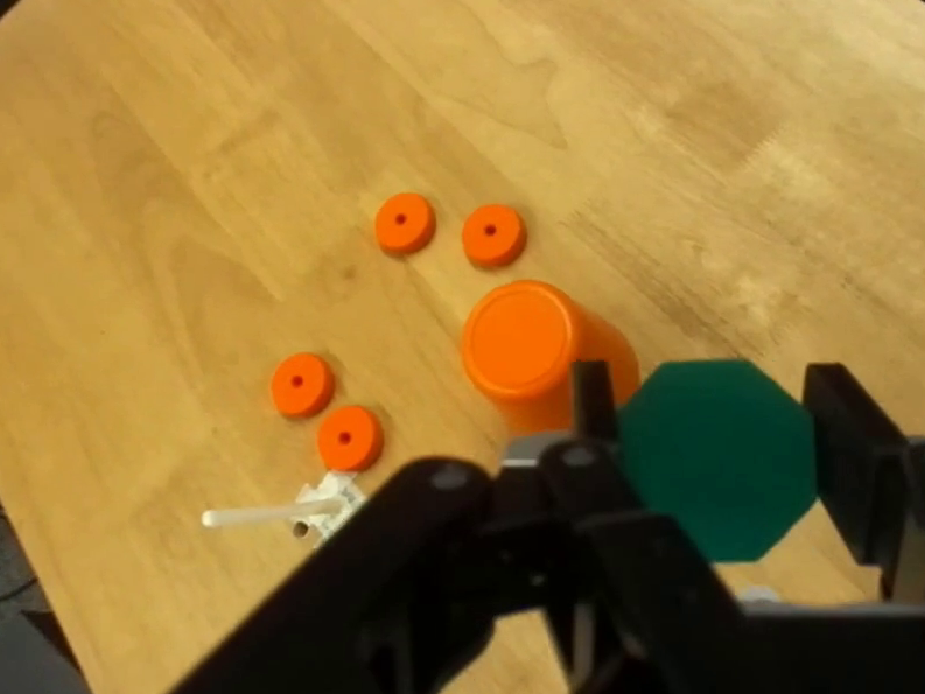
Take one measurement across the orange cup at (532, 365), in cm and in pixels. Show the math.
Actual size ≈ 6.2 cm
Edge pixels: (490, 399), (596, 316)
Size in pixels = √((596 − 490)² + (399 − 316)²) = 135 px
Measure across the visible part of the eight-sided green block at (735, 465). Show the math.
Actual size ≈ 3.8 cm
Edge pixels: (641, 385), (798, 518)
Size in pixels = √((798 − 641)² + (518 − 385)²) = 206 px
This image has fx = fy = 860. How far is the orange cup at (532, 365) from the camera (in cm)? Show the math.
Depth = focal length × actual size ÷ size in pixels = 860 × 6.2 ÷ 135 = 39.5 cm
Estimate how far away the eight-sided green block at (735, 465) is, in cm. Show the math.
Depth = focal length × actual size ÷ size in pixels = 860 × 3.8 ÷ 206 = 15.9 cm
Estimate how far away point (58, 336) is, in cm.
57.0
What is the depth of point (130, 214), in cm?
58.5
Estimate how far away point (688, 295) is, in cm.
45.0
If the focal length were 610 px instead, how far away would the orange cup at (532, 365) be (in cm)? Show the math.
Depth = focal length × actual size ÷ size in pixels = 610 × 6.2 ÷ 135 = 28.0 cm
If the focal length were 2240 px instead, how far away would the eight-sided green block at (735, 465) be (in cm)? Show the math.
Depth = focal length × actual size ÷ size in pixels = 2240 × 3.8 ÷ 206 = 41.3 cm
